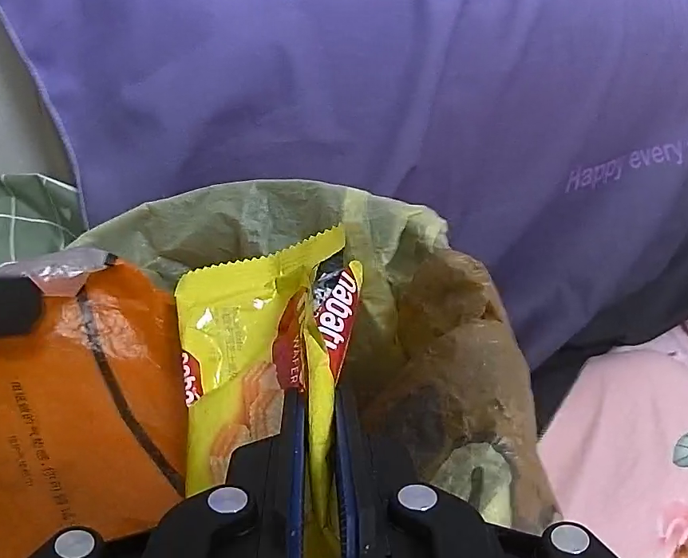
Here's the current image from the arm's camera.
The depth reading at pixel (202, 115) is twenty-seven centimetres.
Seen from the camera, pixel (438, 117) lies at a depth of thirty-two centimetres.
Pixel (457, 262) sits fifteen centimetres from the camera.
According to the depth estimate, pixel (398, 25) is twenty-nine centimetres from the camera.
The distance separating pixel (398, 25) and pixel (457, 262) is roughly twenty-one centimetres.
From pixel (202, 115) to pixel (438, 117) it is fifteen centimetres.
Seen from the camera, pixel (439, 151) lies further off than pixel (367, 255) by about seventeen centimetres.
